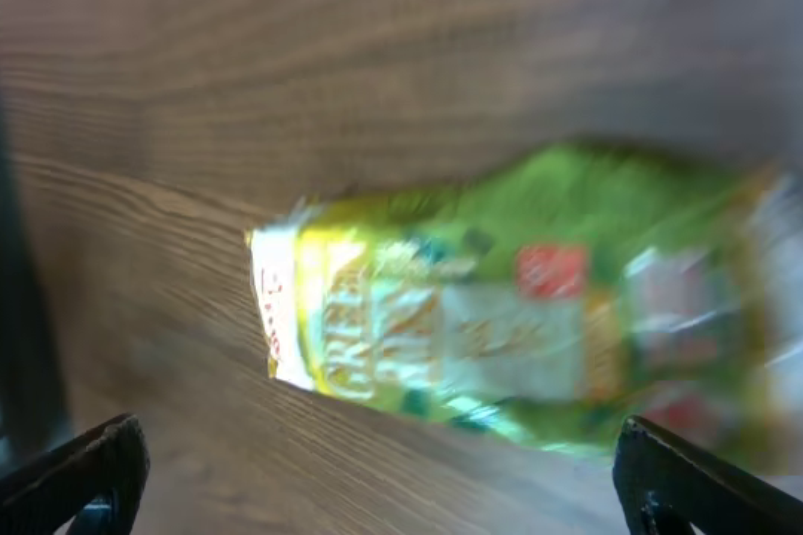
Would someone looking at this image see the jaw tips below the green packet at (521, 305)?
yes
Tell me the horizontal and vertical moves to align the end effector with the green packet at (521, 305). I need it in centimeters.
right 3.8, then up 0.7
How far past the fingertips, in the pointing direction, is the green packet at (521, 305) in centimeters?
4.3
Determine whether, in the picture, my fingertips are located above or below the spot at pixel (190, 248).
below
